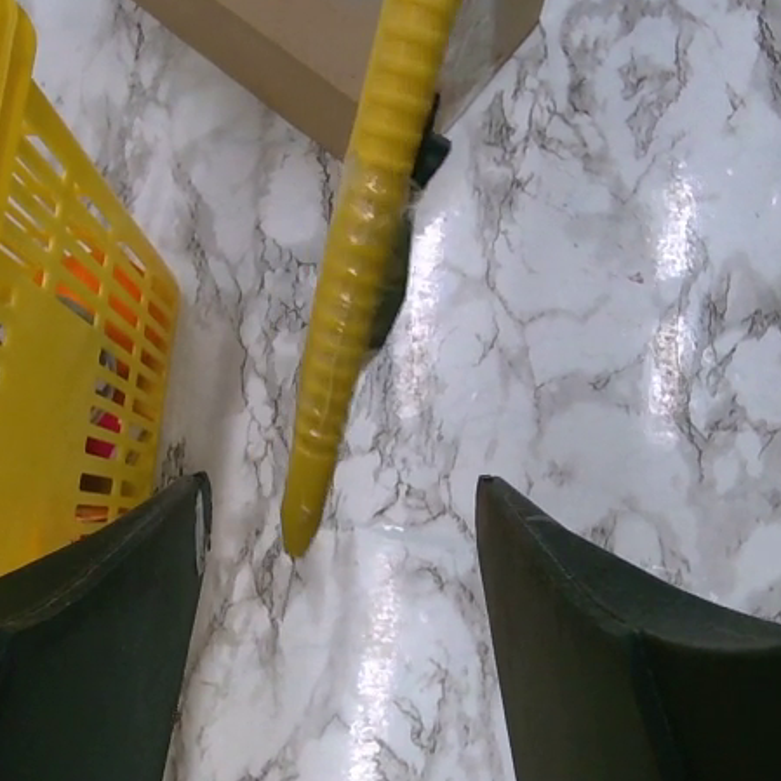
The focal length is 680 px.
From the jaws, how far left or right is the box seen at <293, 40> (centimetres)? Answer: Left: 3.4 cm
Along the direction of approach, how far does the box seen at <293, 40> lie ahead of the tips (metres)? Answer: 0.294 m
